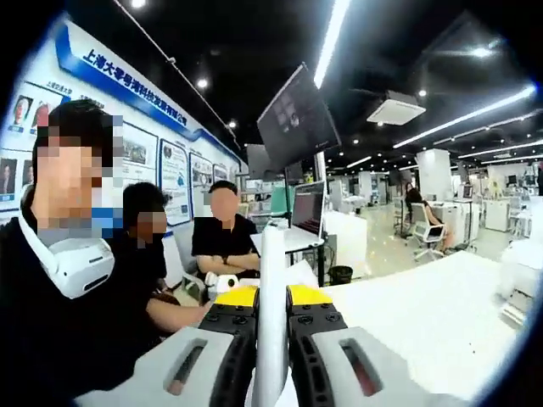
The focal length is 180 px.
Query: Which is the far one, the spot at x=246, y=66 or the spot at x=257, y=308?
[A] the spot at x=246, y=66 [B] the spot at x=257, y=308
Result: [A] the spot at x=246, y=66
Query: Is the spot at x=161, y=112 less than 4 metres out from the lens?
[A] Yes [B] No
Result: [A] Yes
Query: the depth at the spot at x=175, y=208?
[A] 4.04 metres [B] 2.04 metres
Result: [B] 2.04 metres
Query: Camera distance of the spot at x=310, y=100?
[A] 0.20 metres [B] 0.40 metres [C] 0.57 metres [D] 0.28 metres
Result: [C] 0.57 metres
Query: I'm checking: the spot at x=151, y=85 further than 0.9 metres from the camera?
[A] Yes [B] No
Result: [A] Yes
Query: Find the depth of the spot at x=211, y=259.
[A] 2.17 metres [B] 4.52 metres [C] 1.04 metres [D] 9.44 metres
Result: [C] 1.04 metres
